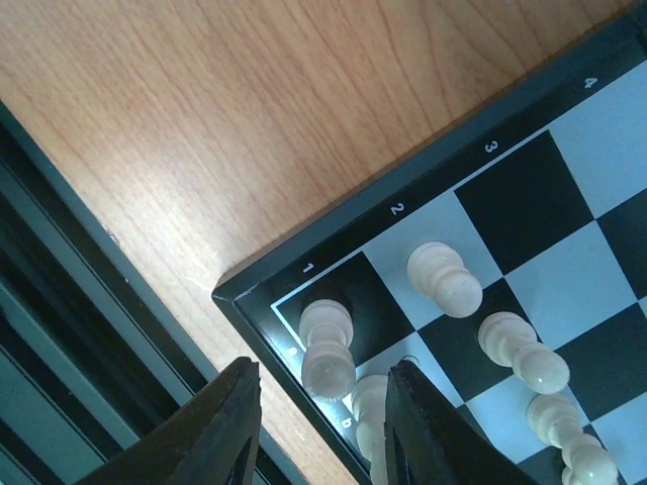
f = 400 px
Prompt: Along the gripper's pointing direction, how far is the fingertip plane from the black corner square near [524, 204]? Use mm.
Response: 39 millimetres

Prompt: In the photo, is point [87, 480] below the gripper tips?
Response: Yes

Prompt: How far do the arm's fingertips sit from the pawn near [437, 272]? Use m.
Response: 0.039 metres

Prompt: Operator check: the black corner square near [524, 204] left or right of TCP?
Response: Right

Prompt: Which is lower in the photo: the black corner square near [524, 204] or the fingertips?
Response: The fingertips

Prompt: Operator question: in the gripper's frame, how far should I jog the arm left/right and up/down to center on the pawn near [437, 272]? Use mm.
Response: Right: 28 millimetres, then up: 20 millimetres

